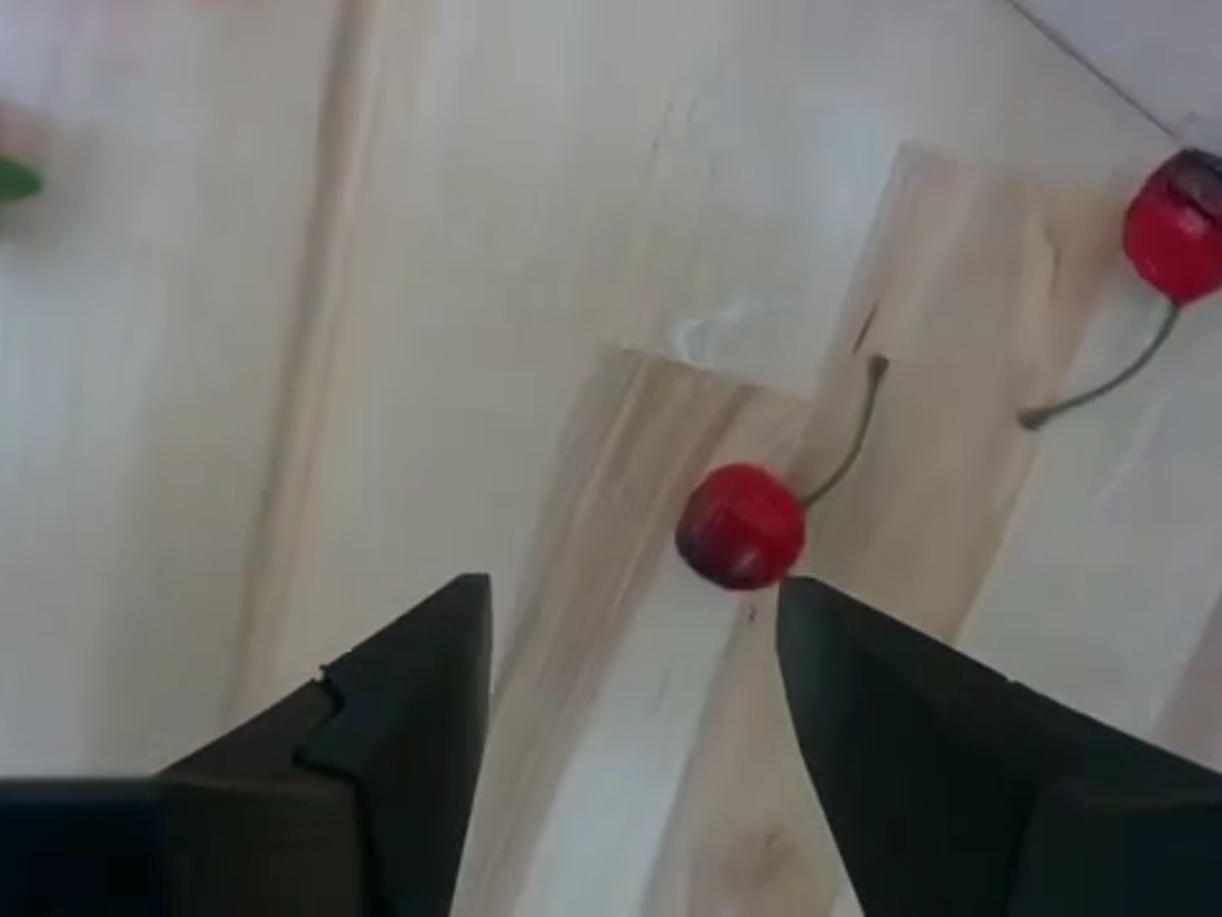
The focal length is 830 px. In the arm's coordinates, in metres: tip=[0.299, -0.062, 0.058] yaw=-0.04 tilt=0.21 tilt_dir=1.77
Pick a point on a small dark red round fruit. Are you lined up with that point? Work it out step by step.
Small dark red round fruit: pixel (739, 533)
Where the gripper would land: (627, 521)
Offset right in the image ≈ 0.020 m
Offset up in the image ≈ 0.002 m
Image right, in the arm's axes = (cos(yaw), sin(yaw)) = (cos(-0.04), sin(-0.04)) = (0.999, -0.040)
Image up, in the arm's axes = (-sin(yaw), cos(yaw)) = (0.040, 0.999)
Move = offset right × image right + offset up × image up = 0.020 × (0.999, -0.040) + 0.002 × (0.040, 0.999) = (0.020, 0.001) m
New position = tip + move = (0.299, -0.062) + (0.020, 0.001) = (0.319, -0.061) m
Distance to move = √(0.020² + 0.001²) = 0.02002 m
Lined up (within 0.02 m)? 0.02002 ≥ 0.02, so no
